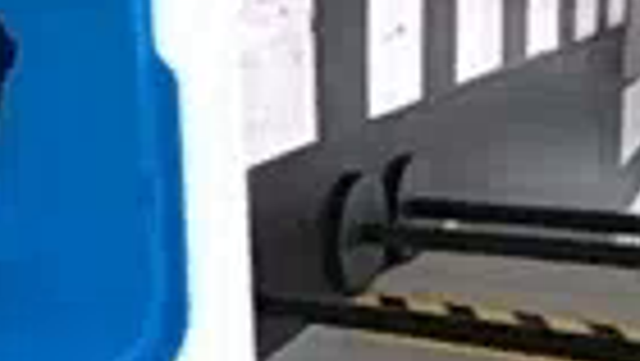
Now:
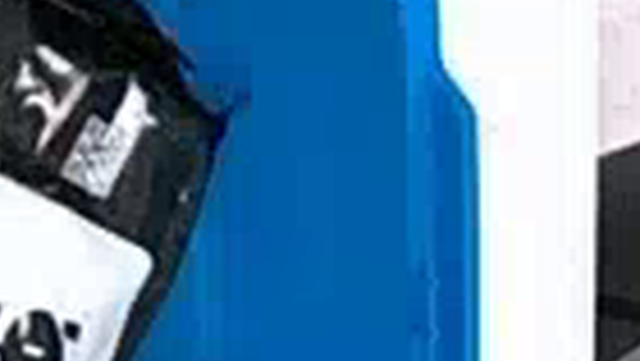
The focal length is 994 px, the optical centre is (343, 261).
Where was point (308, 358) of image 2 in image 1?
[72, 241]
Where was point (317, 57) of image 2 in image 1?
[77, 42]
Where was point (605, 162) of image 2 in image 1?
[250, 175]
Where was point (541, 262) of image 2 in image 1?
[211, 205]
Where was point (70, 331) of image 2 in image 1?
out of view
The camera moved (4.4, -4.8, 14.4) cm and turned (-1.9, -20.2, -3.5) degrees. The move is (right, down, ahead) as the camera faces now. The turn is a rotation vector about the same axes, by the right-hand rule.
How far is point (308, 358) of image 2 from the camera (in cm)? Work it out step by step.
In image 1: (72, 241)
Lens distortion: small
Without the rotation = (72, 241) rotated by (1.9, 20.2, 3.5) degrees = (431, 203)
Disparity in y = 203 − 358 = -155 px
Pixels from centre = 203 − 261 = -58 px
Depth = (focal length × move down − pixels from centre × move ahead) ÷ disparity = (994 × (-4.8) − (-58) × 14.4) ÷ (-155) = (-4771.2 − (-835.2)) ÷ (-155) = -3936 ÷ (-155) = 25.4 cm
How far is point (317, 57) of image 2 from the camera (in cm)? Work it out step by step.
In image 1: (77, 42)
Lens distortion: small
Without the rotation = (77, 42) rotated by (1.9, 20.2, 3.5) degrees = (447, 9)
Disparity in x = 447 − 317 = 130 px
Pixels from centre = 447 − 343 = 104 px
Depth = (focal length × move right − pixels from centre × move ahead) ÷ disparity = (994 × 4.4 − 104 × 14.4) ÷ 130 = (4373.6 − 1497.6) ÷ 130 = 2876 ÷ 130 = 22.1 cm
